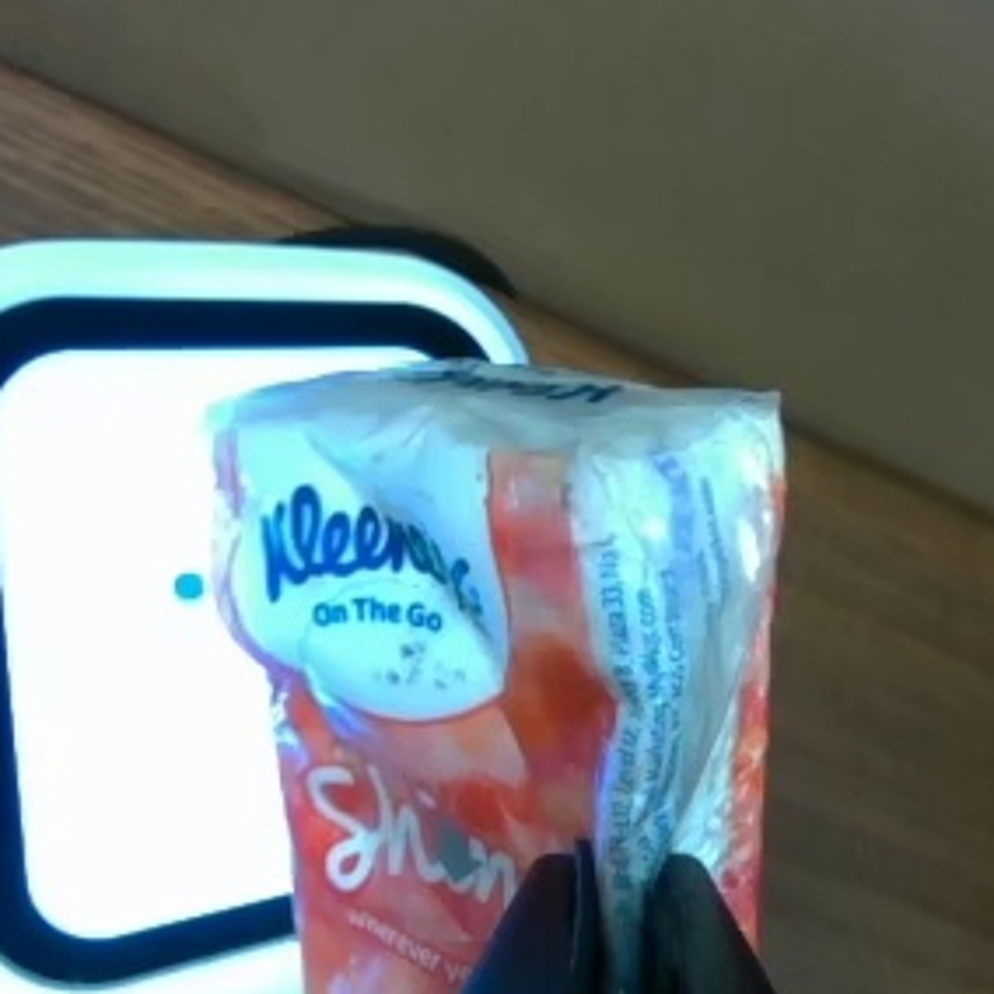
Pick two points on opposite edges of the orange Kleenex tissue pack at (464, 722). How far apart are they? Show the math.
Real size: about 4.8 cm
Edge pixels: (278, 727), (764, 716)
Apparent size = sqrt((764 - 278)^2 + (727 - 716)^2) = 486 px
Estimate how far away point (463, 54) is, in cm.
21.2
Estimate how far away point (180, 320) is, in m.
0.15
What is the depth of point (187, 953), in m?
0.15
